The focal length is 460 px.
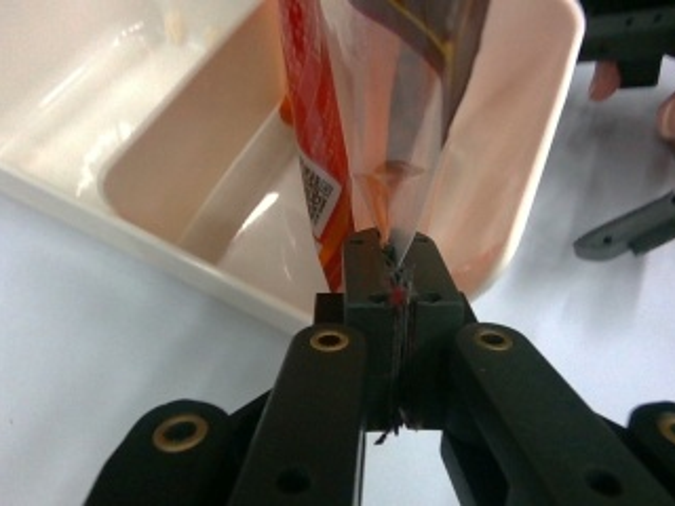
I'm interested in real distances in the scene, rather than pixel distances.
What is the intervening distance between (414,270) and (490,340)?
0.02 m

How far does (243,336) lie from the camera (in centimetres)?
19.1

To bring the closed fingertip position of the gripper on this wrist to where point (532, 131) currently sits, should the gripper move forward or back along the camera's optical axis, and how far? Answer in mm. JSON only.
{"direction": "forward", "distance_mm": 34}

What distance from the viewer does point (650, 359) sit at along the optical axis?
19.6 cm

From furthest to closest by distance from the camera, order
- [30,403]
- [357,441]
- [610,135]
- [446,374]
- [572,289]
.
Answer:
[610,135]
[572,289]
[30,403]
[446,374]
[357,441]

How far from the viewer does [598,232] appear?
0.17 meters

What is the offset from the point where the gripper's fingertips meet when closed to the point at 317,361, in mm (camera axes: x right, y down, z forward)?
(-14, 9, -45)

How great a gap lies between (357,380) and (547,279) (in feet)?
0.57

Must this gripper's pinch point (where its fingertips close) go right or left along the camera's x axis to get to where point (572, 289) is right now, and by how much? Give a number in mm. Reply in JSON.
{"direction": "right", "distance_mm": 98}

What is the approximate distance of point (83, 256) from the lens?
0.20m

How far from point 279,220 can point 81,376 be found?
0.340 feet

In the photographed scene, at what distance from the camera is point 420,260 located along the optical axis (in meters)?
0.09

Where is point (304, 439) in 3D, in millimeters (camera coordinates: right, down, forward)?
(-4, 22, 54)

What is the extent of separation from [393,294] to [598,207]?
0.639 feet

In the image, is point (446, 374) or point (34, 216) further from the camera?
point (34, 216)

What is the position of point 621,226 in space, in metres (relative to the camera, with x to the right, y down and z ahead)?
(0.107, -0.010, 0.171)

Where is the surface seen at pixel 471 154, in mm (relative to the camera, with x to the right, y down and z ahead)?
(64, -47, 220)

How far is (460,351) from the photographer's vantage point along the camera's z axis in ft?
0.23

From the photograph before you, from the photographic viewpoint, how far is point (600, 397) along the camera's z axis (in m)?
0.19

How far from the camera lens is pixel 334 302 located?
9.2 cm

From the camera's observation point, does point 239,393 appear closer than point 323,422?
No

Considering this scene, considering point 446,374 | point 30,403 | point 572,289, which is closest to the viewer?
point 446,374

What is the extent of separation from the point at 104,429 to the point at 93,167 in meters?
0.12

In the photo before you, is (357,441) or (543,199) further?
(543,199)

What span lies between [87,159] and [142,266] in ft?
0.22

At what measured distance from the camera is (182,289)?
0.650 ft

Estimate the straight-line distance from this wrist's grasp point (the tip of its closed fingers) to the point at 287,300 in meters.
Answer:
0.09
